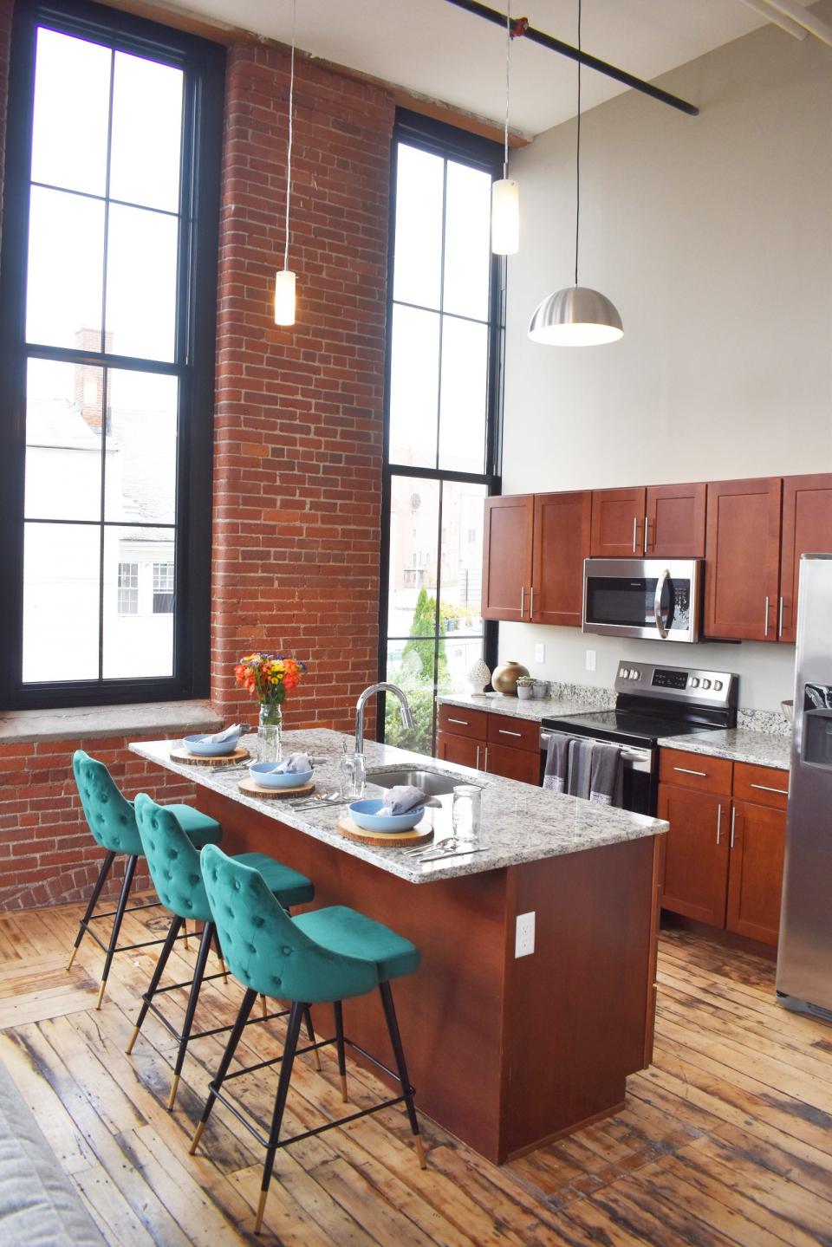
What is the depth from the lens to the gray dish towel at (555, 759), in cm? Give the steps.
Edges: (559, 733), (554, 791)
Real size across the line of sight ~ 29.1 cm
Size in the image = sqrt((559 - 554)**2 + (791 - 733)**2) = 58 px
Focal length ~ 950 px
Distance = focal length * real size / size in the image = 950 * 29.1 / 58 = 476.6 cm
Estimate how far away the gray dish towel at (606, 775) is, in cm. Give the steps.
Edges: (612, 744), (606, 805)
Real size across the line of sight ~ 28.1 cm
Size in the image = sqrt((612 - 606)**2 + (805 - 744)**2) = 61 px
Distance = focal length * real size / size in the image = 950 * 28.1 / 61 = 437.6 cm
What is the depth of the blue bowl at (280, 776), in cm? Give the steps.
Edges: (248, 774), (313, 774)
Real size across the line of sight ~ 20.7 cm
Size in the image = 313 - 248 = 65 px
Distance = focal length * real size / size in the image = 950 * 20.7 / 65 = 302.5 cm
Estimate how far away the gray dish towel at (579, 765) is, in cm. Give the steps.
Edges: (583, 739), (577, 797)
Real size across the line of sight ~ 27.9 cm
Size in the image = sqrt((583 - 577)**2 + (797 - 739)**2) = 58 px
Distance = focal length * real size / size in the image = 950 * 27.9 / 58 = 457.0 cm
